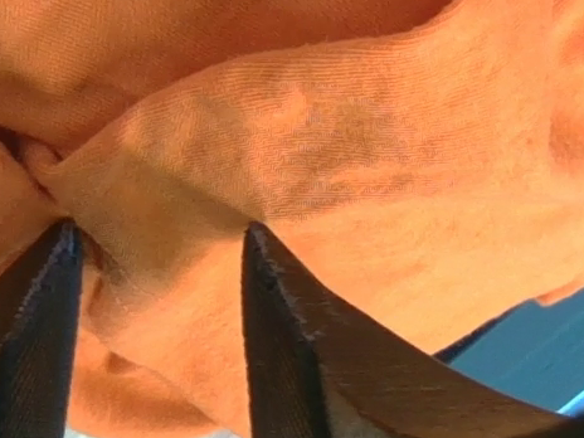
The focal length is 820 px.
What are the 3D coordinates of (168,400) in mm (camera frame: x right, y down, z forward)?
(-28, 41, 186)

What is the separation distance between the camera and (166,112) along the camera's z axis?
119 mm

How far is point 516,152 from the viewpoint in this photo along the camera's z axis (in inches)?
5.19

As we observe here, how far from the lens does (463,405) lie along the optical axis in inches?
2.98

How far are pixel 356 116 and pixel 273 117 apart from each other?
0.48 inches

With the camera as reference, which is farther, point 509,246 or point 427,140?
point 509,246

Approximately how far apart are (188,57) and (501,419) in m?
0.079

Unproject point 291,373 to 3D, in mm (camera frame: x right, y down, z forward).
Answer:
(-1, 17, 94)

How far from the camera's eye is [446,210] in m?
0.160

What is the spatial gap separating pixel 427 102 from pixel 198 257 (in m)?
0.046

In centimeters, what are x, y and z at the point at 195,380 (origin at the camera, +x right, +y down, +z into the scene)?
(-2.0, 3.3, 17.1)

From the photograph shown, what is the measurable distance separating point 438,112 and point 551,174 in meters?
0.040

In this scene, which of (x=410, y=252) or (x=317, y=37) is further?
(x=410, y=252)

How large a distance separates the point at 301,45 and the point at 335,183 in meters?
0.022

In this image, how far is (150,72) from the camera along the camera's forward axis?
12.7 centimetres

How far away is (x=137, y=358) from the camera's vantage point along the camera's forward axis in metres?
0.158

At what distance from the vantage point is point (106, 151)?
12.2 cm

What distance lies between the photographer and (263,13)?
12.5 centimetres

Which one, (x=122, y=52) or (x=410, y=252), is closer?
(x=122, y=52)

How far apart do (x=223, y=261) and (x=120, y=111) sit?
0.033 meters

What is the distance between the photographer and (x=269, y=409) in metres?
0.111
